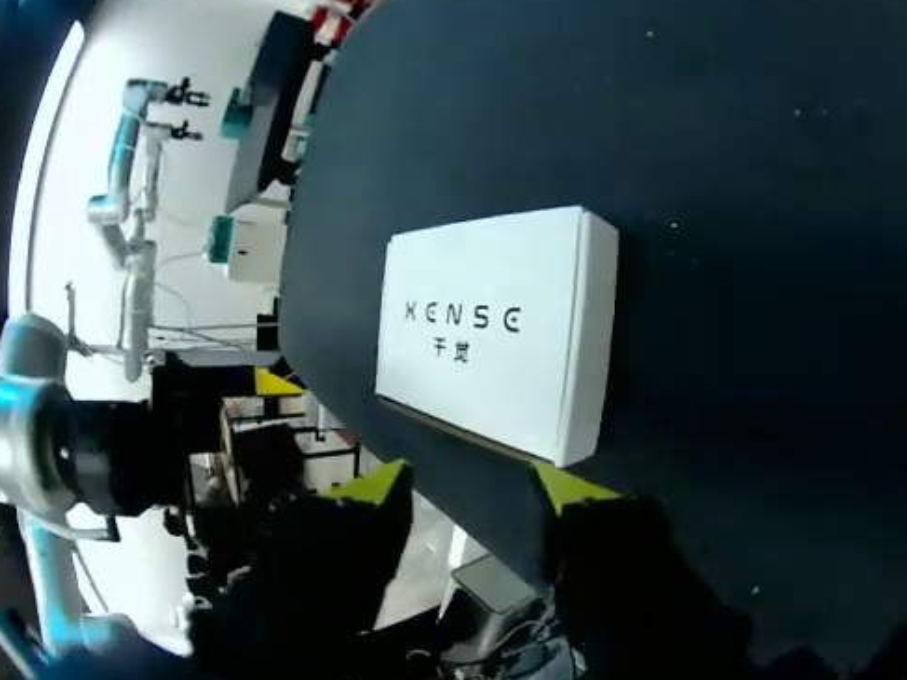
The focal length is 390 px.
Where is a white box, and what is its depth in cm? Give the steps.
Location: (496, 323)
Edge pixels: (485, 443), (505, 216)
Apparent span = √((505 - 485)² + (443 - 216)²) = 228 px
True span ≈ 15.1 cm
Depth = focal length × true span / apparent span = 390 × 15.1 / 228 = 25.8 cm
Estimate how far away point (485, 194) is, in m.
0.319
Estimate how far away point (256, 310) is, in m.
2.979
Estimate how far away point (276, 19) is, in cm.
99.5
